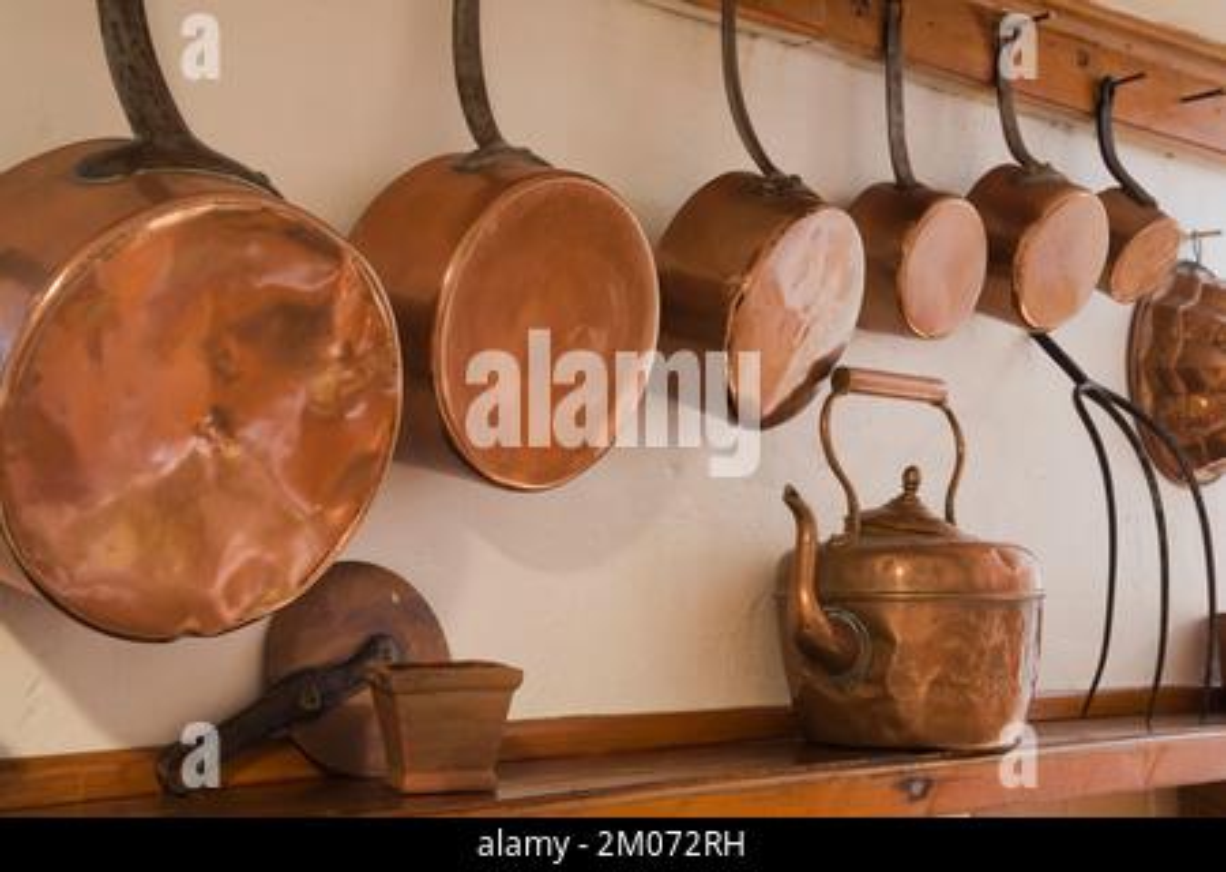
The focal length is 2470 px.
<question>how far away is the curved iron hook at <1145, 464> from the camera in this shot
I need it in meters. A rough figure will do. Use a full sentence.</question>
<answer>The curved iron hook at <1145, 464> is at a depth of 2.2 meters.</answer>
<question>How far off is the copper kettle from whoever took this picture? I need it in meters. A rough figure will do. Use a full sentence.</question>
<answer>In camera coordinates, the copper kettle has a depth of 1.8 meters.</answer>
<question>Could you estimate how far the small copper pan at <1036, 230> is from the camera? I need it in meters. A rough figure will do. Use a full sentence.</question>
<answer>The small copper pan at <1036, 230> lies at roughly 2.1 meters from the camera.</answer>
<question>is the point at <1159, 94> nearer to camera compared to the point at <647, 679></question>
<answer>No</answer>
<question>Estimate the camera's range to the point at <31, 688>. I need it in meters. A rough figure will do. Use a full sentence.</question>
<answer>In this image, the depth of the point at <31, 688> is roughly 1.6 meters.</answer>
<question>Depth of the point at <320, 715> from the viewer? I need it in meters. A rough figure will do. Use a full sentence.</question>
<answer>Along the camera's viewing axis, the point at <320, 715> is 1.6 meters out.</answer>
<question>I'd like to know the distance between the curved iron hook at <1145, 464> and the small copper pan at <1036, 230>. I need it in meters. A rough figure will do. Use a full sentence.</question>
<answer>The direct distance between the curved iron hook at <1145, 464> and the small copper pan at <1036, 230> works out to 0.3 meters.</answer>
